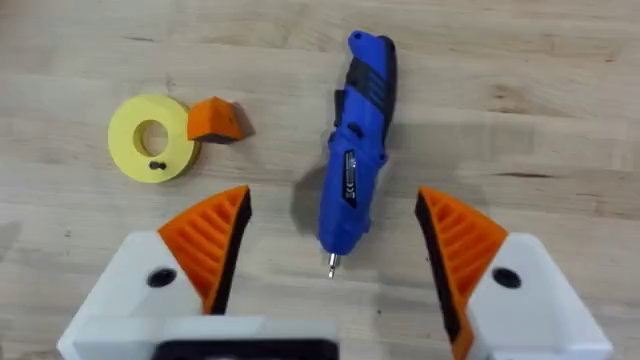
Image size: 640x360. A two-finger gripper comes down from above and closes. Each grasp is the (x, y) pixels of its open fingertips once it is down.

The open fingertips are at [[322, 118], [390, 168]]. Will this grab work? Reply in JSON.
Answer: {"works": true}

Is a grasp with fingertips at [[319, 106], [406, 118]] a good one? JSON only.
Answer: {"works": true}

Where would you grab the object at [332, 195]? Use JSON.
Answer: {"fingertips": [[318, 140], [399, 151]]}

